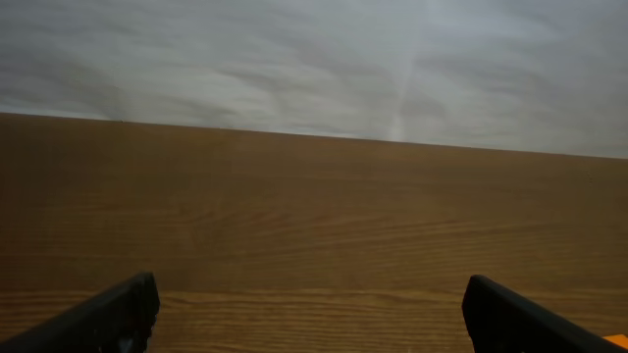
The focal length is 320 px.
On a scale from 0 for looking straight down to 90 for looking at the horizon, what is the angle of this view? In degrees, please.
60
